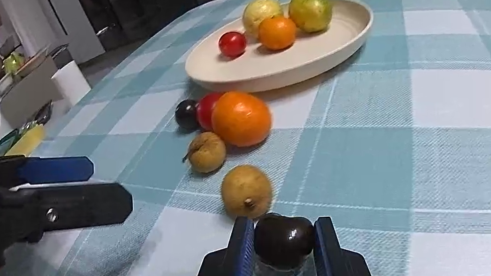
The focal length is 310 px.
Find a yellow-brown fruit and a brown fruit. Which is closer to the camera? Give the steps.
Yellow-brown fruit: pixel (245, 189), depth ≈ 15.4 cm
Brown fruit: pixel (207, 151), depth ≈ 19.5 cm
Comparison: 15.4 < 19.5
Answer: yellow-brown fruit
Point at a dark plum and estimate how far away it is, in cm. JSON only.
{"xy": [283, 240], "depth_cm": 11.9}
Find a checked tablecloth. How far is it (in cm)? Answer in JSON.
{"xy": [443, 157], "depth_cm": 16.3}
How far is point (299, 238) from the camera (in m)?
0.119
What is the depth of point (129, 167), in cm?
24.6
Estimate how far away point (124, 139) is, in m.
0.285
